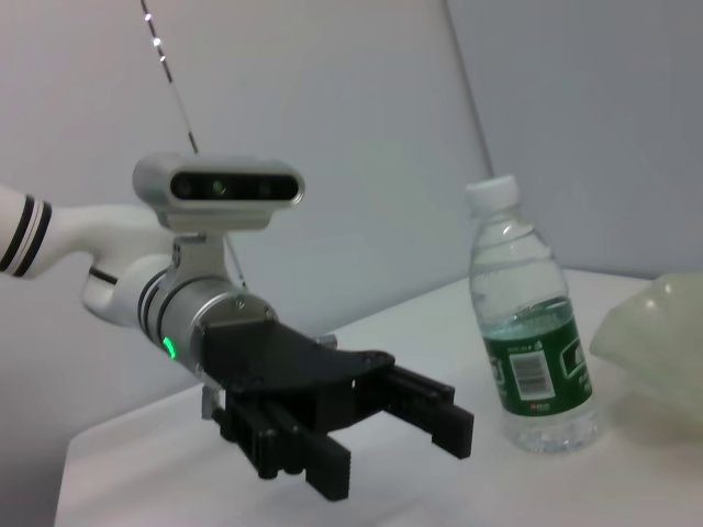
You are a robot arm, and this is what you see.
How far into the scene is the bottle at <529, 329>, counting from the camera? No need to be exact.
approx. 40 centimeters
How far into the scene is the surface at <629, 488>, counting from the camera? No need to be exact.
approx. 37 centimeters
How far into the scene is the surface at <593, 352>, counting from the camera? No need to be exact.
approx. 43 centimeters
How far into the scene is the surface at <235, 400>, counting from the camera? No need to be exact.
approx. 29 centimeters
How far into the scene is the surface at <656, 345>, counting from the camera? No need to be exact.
approx. 46 centimeters
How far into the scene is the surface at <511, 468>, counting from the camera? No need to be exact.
approx. 42 centimeters
